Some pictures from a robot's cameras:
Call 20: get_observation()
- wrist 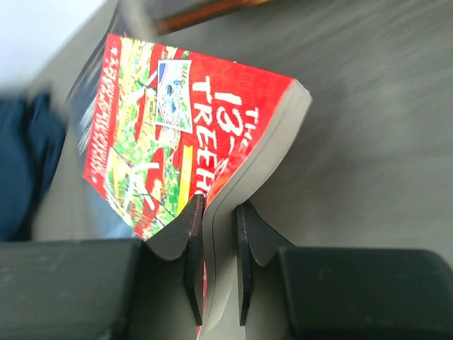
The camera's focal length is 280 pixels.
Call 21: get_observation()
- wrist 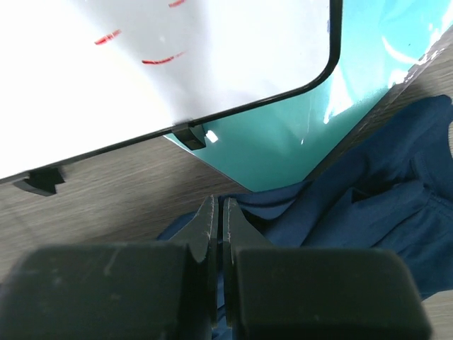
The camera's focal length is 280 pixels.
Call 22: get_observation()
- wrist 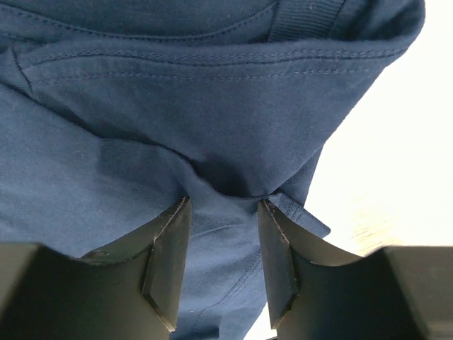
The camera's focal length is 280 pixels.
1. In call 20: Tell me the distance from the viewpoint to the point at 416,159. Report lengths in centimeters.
Roughly 13.1 centimeters.
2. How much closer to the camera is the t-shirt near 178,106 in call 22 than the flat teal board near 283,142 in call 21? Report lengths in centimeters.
11.5 centimeters.
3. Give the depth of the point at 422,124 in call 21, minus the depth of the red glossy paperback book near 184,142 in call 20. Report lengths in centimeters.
3.1 centimeters.
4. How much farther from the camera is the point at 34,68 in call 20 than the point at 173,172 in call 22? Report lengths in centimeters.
29.2 centimeters.
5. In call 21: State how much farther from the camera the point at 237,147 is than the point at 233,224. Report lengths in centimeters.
Roughly 12.7 centimeters.
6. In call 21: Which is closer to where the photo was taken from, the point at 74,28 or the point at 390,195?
The point at 74,28.
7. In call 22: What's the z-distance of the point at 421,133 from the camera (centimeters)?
Roughly 14.3 centimeters.
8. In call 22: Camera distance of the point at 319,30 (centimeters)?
Roughly 10.3 centimeters.
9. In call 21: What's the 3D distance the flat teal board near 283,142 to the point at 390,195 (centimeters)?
Roughly 9.1 centimeters.
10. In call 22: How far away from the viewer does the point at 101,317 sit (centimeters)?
Roughly 5.3 centimeters.
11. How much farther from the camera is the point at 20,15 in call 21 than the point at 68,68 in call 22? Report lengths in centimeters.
2.1 centimeters.
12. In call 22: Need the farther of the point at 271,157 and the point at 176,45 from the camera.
The point at 271,157.
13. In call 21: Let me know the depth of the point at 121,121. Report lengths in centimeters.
Roughly 18.3 centimeters.
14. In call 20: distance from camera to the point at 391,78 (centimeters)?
Roughly 13.9 centimeters.
